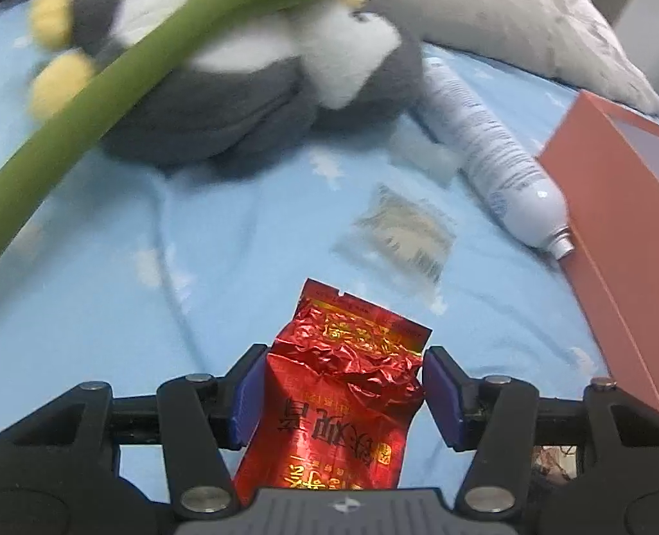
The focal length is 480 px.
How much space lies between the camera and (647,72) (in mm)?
1745

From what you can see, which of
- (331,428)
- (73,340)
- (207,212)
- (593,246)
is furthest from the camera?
(593,246)

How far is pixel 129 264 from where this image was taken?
25.9 cm

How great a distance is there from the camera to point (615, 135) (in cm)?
33.8

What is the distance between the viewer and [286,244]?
0.307 m

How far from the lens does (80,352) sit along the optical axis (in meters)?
0.218

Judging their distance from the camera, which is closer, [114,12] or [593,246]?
[114,12]

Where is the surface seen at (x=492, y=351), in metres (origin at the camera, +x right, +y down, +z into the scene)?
(0.107, 0.056, 0.304)

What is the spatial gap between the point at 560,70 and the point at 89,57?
2.174ft

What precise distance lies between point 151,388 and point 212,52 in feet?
0.657

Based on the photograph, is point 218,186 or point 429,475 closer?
point 429,475

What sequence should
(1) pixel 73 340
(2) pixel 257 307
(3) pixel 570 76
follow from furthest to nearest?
(3) pixel 570 76 → (2) pixel 257 307 → (1) pixel 73 340

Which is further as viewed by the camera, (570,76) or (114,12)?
(570,76)

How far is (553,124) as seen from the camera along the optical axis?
0.572 metres

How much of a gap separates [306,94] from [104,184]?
0.513ft

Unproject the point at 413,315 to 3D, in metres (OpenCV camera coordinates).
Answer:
(0.054, 0.031, 0.305)

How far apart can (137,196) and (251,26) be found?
0.137 metres

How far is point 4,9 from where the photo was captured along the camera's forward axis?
37.3 cm

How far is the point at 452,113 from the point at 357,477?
366mm

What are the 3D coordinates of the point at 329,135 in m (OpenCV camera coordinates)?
(0.000, -0.109, 0.391)

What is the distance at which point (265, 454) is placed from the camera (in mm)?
130

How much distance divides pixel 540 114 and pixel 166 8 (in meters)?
0.493

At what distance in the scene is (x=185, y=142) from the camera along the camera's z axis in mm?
277
